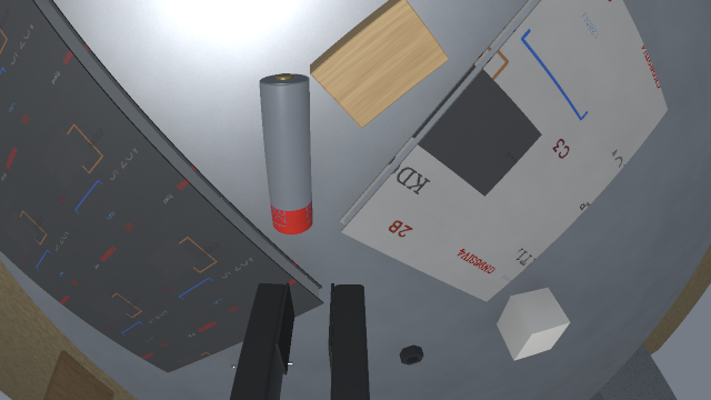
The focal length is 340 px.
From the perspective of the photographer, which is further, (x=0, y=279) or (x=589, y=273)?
(x=0, y=279)

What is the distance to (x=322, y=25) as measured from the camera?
0.375 ft

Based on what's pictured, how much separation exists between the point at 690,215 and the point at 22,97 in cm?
51.0

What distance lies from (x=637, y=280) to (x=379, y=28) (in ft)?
1.202

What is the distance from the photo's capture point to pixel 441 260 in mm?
179

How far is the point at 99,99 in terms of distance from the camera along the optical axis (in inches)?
4.00

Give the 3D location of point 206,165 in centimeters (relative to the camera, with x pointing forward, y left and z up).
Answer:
(13.9, 6.6, 1.5)

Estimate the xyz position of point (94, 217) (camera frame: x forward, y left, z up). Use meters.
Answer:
(0.130, 0.126, -0.008)

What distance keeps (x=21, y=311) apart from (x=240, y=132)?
7.483ft

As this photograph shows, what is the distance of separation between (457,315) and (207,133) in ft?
0.659

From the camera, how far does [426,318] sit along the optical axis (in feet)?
0.737

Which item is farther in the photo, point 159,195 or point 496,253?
point 496,253

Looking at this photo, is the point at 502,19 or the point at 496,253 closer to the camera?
the point at 502,19

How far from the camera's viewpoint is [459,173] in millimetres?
149

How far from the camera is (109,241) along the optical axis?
139mm

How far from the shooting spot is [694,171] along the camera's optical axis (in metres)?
0.192

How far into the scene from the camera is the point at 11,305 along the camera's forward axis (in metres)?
1.171
